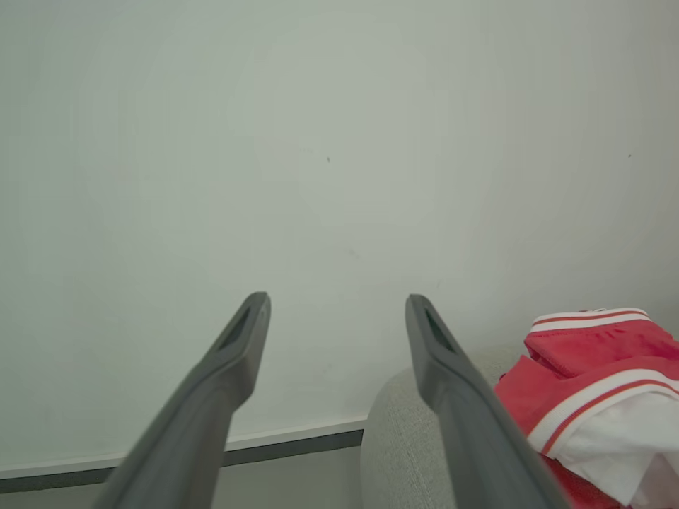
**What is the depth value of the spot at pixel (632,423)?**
It's roughly 16.9 cm from the lens.

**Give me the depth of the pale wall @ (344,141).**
57.4 cm, roughly.

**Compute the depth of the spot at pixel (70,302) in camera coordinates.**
The depth is 59.2 cm.

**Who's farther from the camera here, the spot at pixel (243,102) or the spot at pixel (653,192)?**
It's the spot at pixel (653,192).

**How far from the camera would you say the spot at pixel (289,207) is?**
The spot at pixel (289,207) sits about 59.0 cm away.

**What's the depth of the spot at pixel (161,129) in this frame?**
Depth: 54.7 cm.

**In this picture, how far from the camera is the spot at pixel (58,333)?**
Roughly 60.2 cm.

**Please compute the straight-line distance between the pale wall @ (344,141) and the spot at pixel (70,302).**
Roughly 55.0 cm.

